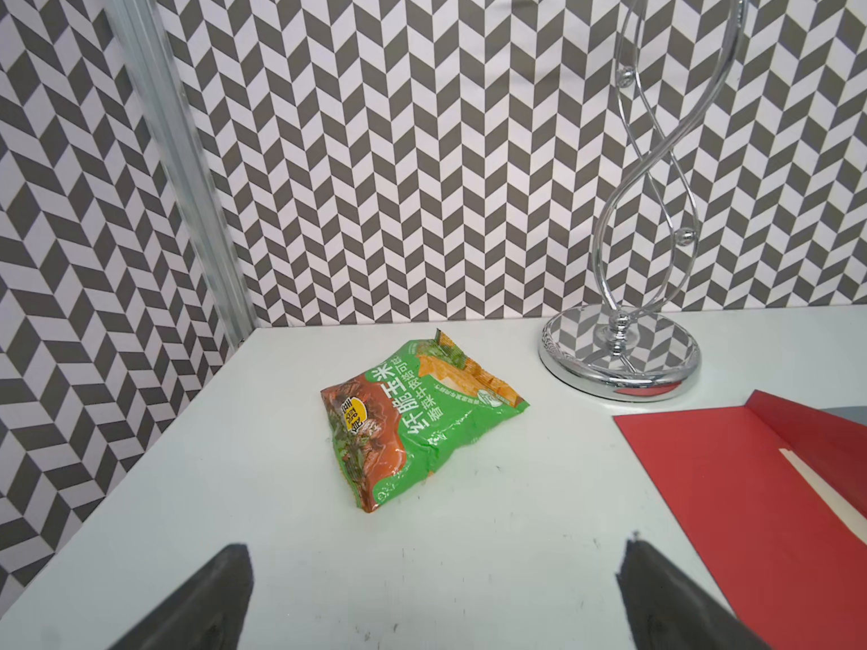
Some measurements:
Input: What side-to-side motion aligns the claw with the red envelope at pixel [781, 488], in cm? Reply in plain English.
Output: The side offset from the fingertips to the red envelope at pixel [781, 488] works out to 25 centimeters right.
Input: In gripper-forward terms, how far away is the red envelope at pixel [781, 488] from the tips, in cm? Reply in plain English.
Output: Looking down the gripper's axis, the fingertips are behind the red envelope at pixel [781, 488] by 12 centimeters.
